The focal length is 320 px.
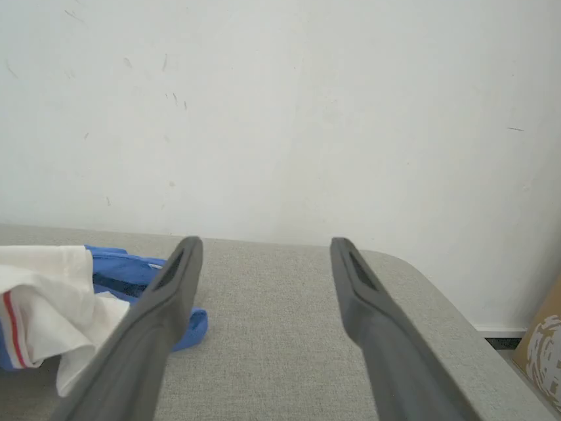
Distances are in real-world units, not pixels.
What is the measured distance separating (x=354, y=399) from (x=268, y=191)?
44.2cm

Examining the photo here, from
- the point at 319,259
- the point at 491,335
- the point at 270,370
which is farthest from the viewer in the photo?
the point at 491,335

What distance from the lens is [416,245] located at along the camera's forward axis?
754 millimetres

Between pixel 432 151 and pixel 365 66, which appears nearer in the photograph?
pixel 365 66

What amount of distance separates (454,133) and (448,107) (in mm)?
57

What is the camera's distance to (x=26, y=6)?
49.2 centimetres

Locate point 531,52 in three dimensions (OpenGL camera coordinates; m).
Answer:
(0.470, 0.296, -0.601)

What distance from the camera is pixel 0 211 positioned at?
626 mm

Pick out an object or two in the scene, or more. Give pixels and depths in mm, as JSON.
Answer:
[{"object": "white wall", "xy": [244, 100], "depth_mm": 588}, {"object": "garment", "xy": [14, 286], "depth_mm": 182}]

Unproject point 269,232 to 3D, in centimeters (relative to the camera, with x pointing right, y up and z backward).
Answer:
(-2.5, -4.8, -70.5)

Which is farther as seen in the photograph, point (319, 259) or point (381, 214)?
point (381, 214)

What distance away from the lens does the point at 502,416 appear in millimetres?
292

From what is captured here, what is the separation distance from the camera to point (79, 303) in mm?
221

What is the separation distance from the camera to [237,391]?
269 millimetres

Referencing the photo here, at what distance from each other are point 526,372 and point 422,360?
99.5 cm

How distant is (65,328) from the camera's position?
0.689 feet

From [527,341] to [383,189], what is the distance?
1.812 feet

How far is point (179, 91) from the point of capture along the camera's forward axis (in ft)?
1.871
